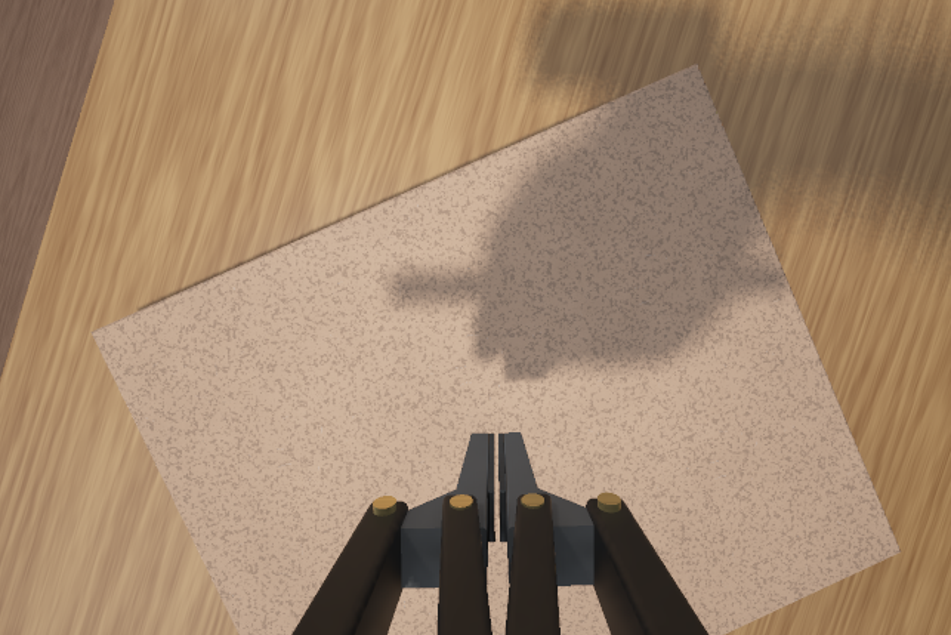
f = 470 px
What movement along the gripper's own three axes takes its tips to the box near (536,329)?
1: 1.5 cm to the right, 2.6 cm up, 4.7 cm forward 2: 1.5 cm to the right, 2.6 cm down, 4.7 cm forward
1: 1.5 cm to the right, 2.6 cm up, 4.7 cm forward

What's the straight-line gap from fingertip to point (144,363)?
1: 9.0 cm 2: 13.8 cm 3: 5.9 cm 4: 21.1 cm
2: 13.8 cm

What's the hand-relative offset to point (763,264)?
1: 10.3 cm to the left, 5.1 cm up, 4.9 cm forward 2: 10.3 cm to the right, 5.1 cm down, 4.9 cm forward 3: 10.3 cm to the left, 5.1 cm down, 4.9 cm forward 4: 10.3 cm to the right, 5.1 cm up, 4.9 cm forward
4: 10.3 cm to the right, 5.1 cm up, 4.9 cm forward

